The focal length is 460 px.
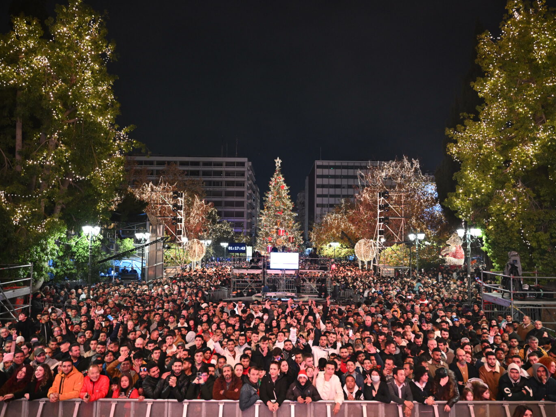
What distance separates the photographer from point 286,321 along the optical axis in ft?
36.9

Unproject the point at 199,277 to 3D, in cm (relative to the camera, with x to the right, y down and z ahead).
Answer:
(-450, 395, 2676)

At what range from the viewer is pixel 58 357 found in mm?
7949

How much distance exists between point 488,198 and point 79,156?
17.2 m

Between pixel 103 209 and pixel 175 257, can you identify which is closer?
pixel 103 209

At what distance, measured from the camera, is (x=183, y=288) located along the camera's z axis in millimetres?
20091

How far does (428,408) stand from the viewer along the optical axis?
6.24 metres

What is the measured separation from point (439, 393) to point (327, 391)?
1537 mm

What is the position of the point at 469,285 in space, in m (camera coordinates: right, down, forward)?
(7.50, 3.02, 18.18)

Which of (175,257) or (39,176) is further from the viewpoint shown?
(175,257)

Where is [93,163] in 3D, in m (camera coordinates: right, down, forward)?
(-8.01, -1.95, 20.17)

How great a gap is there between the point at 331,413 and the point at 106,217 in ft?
64.3

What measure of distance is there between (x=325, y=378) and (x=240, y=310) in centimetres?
776

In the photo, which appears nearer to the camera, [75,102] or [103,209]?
[75,102]

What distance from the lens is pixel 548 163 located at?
16.9 metres

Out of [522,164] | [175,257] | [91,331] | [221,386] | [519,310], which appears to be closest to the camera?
[221,386]

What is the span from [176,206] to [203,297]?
11.2 meters

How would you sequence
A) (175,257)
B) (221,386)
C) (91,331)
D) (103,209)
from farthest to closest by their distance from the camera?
(175,257)
(103,209)
(91,331)
(221,386)

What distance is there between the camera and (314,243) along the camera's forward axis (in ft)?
208

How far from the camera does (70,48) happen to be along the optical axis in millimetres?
18808

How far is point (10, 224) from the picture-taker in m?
17.2

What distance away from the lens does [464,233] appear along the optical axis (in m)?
18.8

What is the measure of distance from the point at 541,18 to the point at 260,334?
16.4 m
